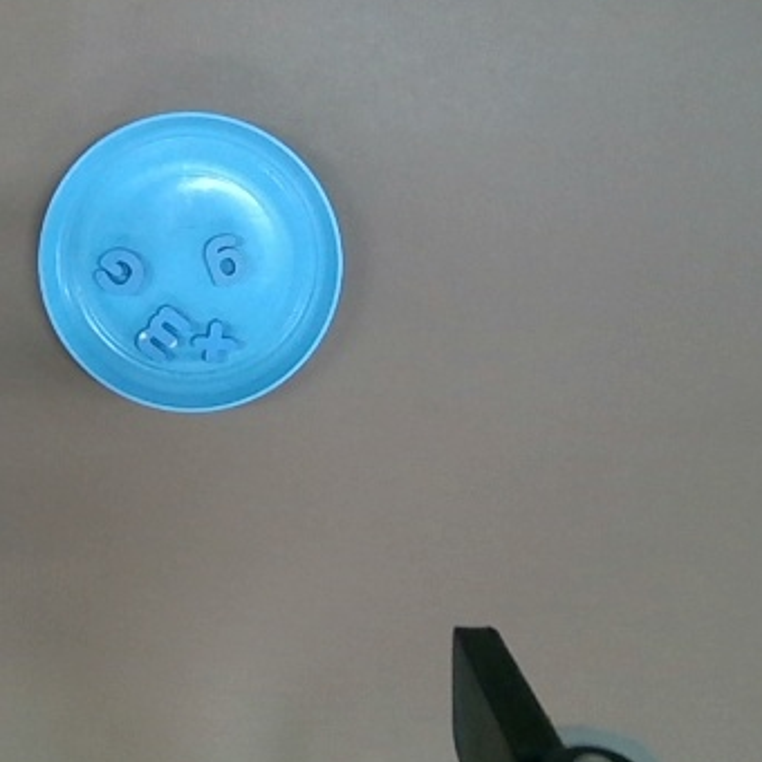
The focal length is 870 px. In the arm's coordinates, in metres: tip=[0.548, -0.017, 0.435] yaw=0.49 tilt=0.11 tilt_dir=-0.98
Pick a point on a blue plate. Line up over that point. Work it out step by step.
Blue plate: at (191, 247)
Where the gripper would land: (223, 274)
Offset right in the picture ≈ -0.021 m
Offset up in the picture ≈ 0.017 m
Picture right, in the arm's axes = (cos(yaw), sin(yaw)) = (cos(0.49), sin(0.49)) = (0.882, 0.471)
Picture up, in the arm's axes = (-sin(yaw), cos(yaw)) = (-0.471, 0.882)
Move = offset right × picture right + offset up × picture up = -0.021 × (0.882, 0.471) + 0.017 × (-0.471, 0.882) = (-0.027, 0.005) m
New position = tip + move = (0.548, -0.017) + (-0.027, 0.005) = (0.521, -0.012) m
Distance to move = √((-0.027)² + 0.005²) = 0.027 m
Already lined up (within 0.02 m)? 0.027 ≥ 0.02, so no
